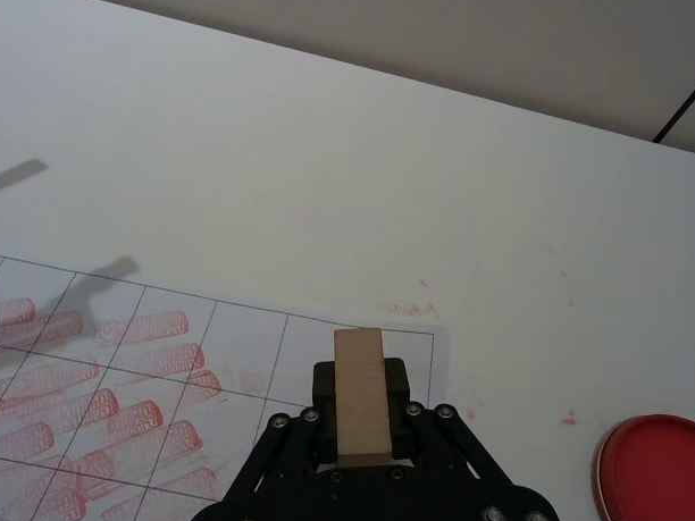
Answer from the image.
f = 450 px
I want to know how far the point at column 384, row 226 is from the point at column 127, row 215.
A: 8.2 inches B: 5.2 inches
B: 5.2 inches
Work out how far the point at column 8, row 184 is from the camera's viewpoint.
A: 5.5 inches B: 9.3 inches
B: 9.3 inches
Work out how far the point at column 127, row 215 is from the camera's viewpoint.
A: 9.0 inches B: 15.0 inches
A: 9.0 inches
Could you estimate how far the point at column 294, row 243 is from the camera?
A: 16.7 inches B: 8.7 inches
B: 8.7 inches
Does the camera see the point at column 377, row 23 from a shorter distance than the point at column 384, row 226?
A: No B: Yes
A: No
